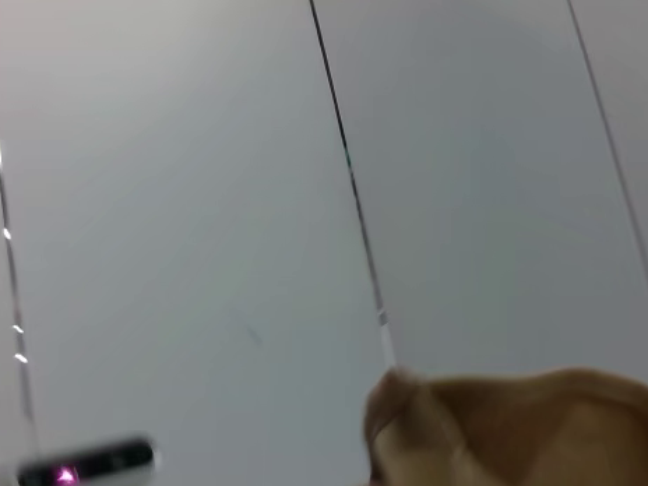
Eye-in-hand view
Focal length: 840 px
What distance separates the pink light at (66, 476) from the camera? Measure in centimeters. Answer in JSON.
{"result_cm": 41.4}
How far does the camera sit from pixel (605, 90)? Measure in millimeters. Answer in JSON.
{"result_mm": 707}
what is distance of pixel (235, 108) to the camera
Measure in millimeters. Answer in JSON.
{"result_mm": 1046}
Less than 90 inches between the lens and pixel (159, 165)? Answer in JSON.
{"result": true}
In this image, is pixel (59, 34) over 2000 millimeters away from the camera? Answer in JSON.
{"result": false}
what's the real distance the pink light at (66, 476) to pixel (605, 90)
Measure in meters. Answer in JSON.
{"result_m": 0.523}
